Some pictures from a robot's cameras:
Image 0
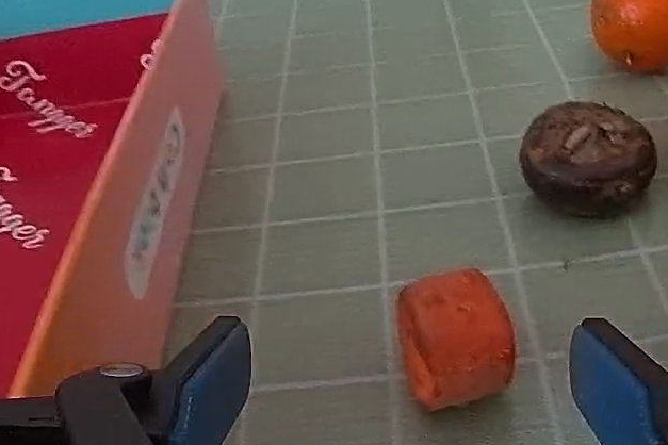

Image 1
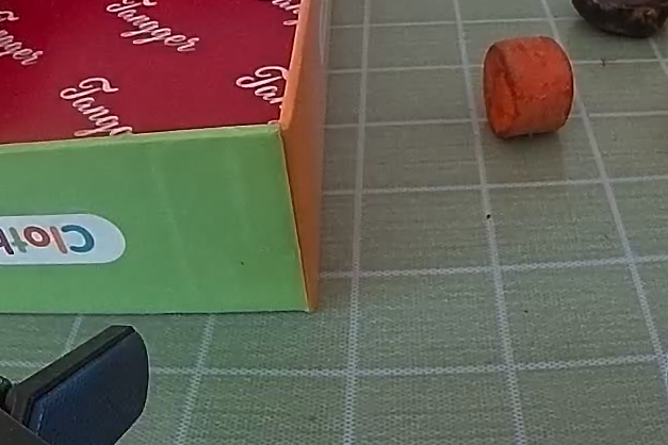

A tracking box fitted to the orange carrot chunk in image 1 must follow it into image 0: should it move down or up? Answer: Down.
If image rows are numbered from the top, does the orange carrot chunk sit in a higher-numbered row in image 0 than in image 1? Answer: Yes.
